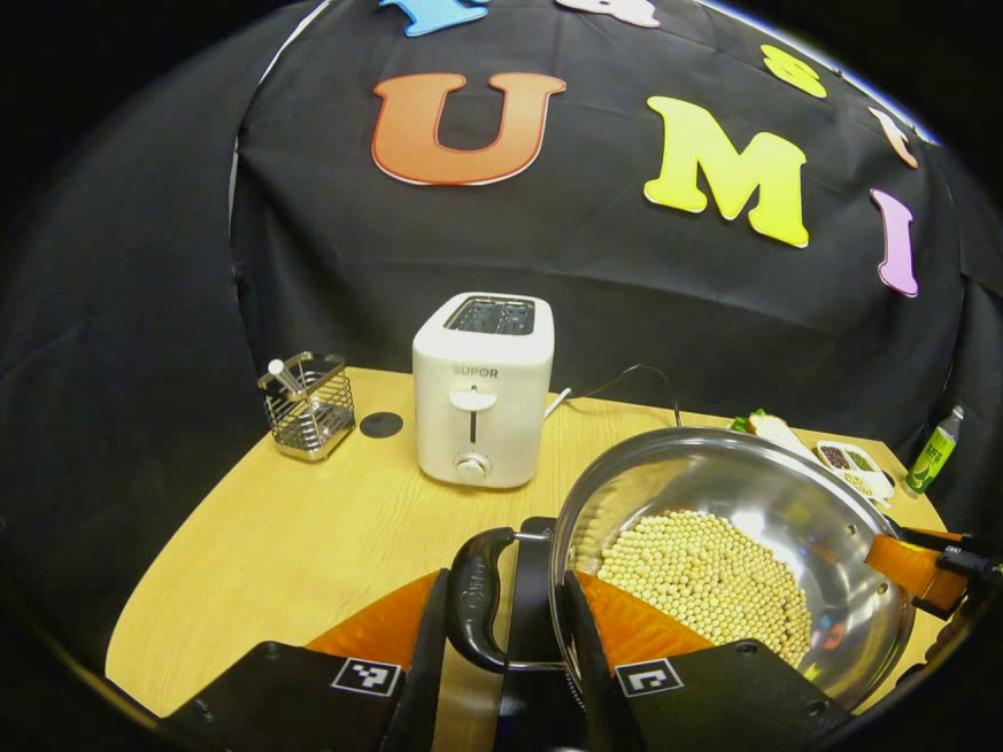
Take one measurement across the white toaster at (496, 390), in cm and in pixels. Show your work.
Real size ≈ 11.0 cm
Edge pixels: (415, 390), (547, 390)
Apparent size = 547 - 415 = 132 px
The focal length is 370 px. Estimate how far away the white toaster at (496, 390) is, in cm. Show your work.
Distance = focal length × real size / apparent size = 370 × 11.0 / 132 = 30.8 cm
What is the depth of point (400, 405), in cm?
47.0
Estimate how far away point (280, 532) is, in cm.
26.3
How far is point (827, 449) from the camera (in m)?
0.471
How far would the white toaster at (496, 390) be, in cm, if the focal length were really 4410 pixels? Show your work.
Distance = focal length × real size / apparent size = 4410 × 11.0 / 132 = 367.5 cm
